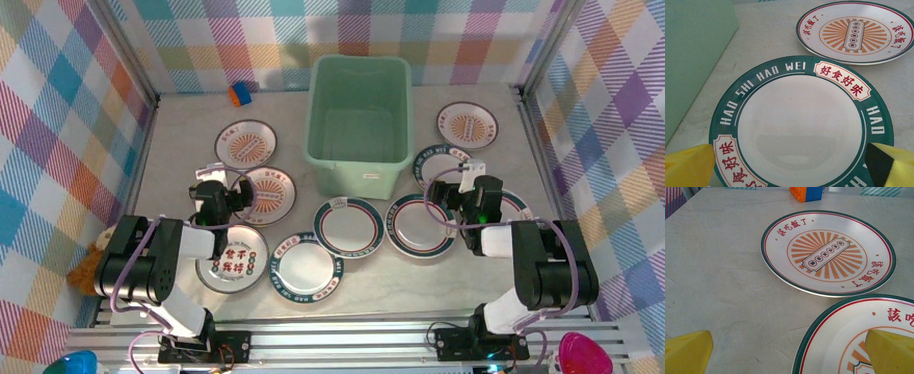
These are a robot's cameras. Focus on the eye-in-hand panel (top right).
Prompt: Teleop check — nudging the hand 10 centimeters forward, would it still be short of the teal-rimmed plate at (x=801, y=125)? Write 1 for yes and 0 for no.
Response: 0

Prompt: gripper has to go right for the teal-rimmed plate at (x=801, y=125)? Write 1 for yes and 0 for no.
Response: 1

